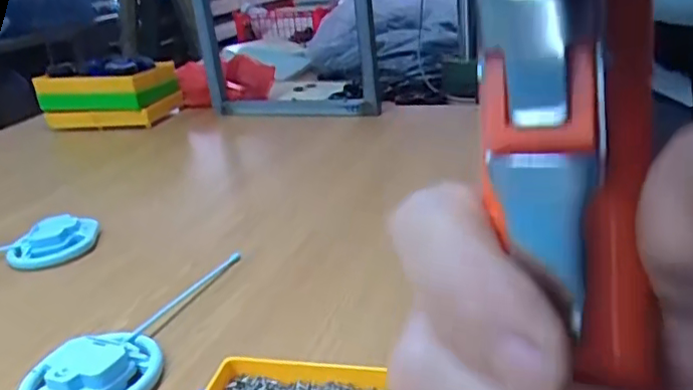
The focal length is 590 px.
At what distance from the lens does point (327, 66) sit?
5.726ft

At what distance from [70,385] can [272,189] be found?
3.074ft

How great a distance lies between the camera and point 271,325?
1.614 feet

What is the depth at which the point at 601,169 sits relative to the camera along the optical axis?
3.87 inches

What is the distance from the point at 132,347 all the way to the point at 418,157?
0.862 m

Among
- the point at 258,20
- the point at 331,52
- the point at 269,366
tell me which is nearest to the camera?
the point at 269,366

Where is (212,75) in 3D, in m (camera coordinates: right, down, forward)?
(-0.279, -0.247, 1.228)

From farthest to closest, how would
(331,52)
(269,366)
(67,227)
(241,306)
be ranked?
1. (331,52)
2. (67,227)
3. (241,306)
4. (269,366)

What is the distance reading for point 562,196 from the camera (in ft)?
0.335

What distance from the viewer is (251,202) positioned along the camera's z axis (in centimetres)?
139.2

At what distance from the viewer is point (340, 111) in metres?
1.173

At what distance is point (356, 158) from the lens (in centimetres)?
127.5

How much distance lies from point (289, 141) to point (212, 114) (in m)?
0.172

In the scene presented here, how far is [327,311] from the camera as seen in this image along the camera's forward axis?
1.659 ft

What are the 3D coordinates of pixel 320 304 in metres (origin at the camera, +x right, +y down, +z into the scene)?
(-0.022, 0.094, 0.510)

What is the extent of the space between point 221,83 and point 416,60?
50.7cm

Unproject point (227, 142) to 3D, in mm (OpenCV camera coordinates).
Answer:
(-261, -116, 1294)

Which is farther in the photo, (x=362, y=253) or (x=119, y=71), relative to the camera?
(x=362, y=253)

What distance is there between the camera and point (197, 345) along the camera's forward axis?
504 mm

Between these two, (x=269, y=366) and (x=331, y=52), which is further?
(x=331, y=52)

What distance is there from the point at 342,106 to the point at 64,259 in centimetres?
62.4

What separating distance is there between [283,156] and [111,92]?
14.76 inches

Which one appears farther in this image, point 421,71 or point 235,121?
point 421,71
